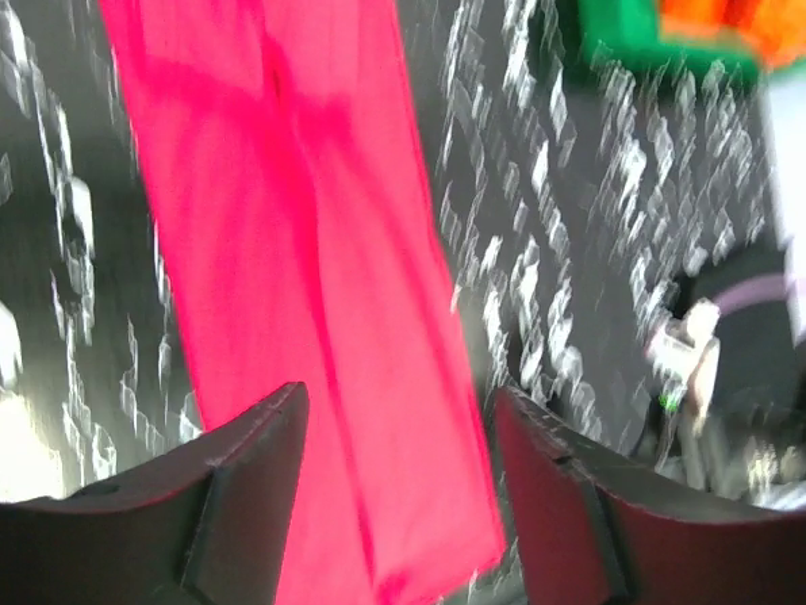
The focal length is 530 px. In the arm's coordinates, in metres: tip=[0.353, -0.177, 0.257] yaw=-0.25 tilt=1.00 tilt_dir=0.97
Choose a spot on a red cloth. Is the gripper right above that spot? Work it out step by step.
Red cloth: at (272, 114)
Going straight down, the gripper lands at: (241, 369)
Error right in the picture ≈ 0.015 m
Error up in the picture ≈ 0.178 m
Picture right, in the arm's axes = (cos(yaw), sin(yaw)) = (cos(-0.25), sin(-0.25)) = (0.969, -0.247)
Picture up, in the arm's axes = (-sin(yaw), cos(yaw)) = (0.247, 0.969)
Move = error right × picture right + error up × picture up = 0.015 × (0.969, -0.247) + 0.178 × (0.247, 0.969) = (0.059, 0.169) m
Target = tip + move = (0.353, -0.177) + (0.059, 0.169) = (0.412, -0.008) m
Length of the move = √(0.059² + 0.169²) = 0.179 m
Lined up (within 0.02 m)? 0.179 ≥ 0.02, so no
